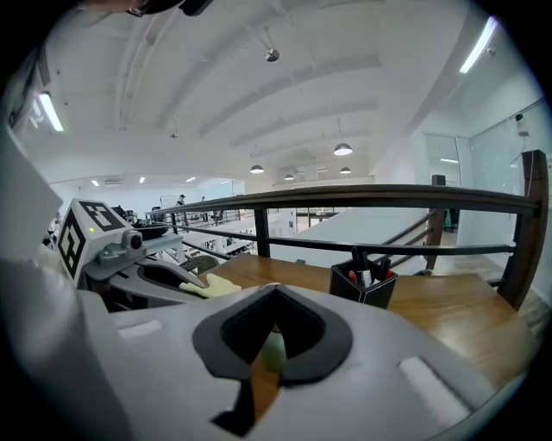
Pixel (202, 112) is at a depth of 106 inches.
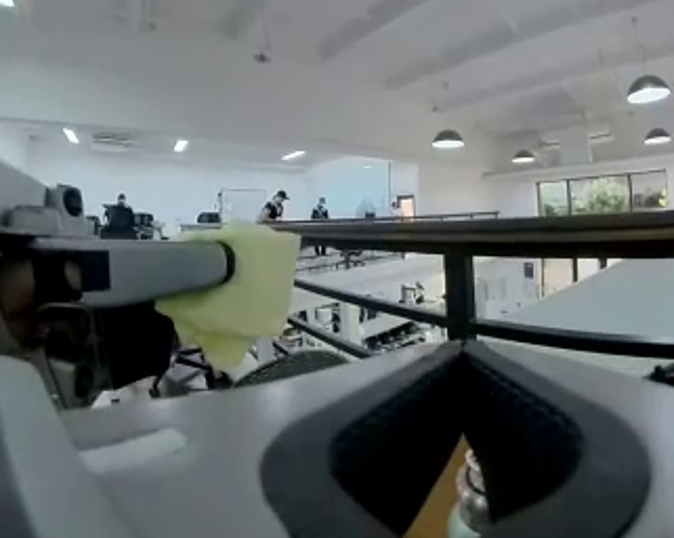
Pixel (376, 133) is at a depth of 211 inches.
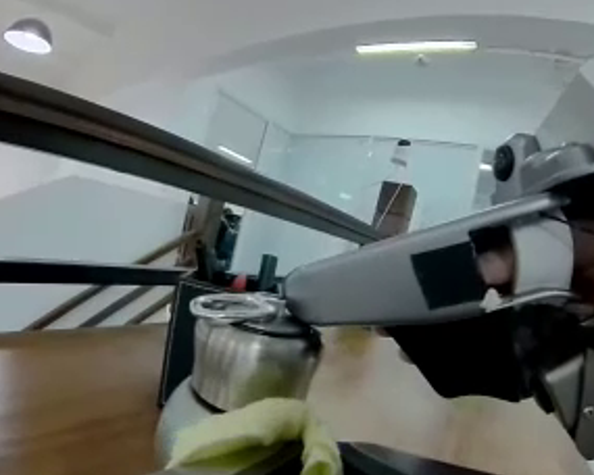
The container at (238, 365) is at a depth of 4 inches.
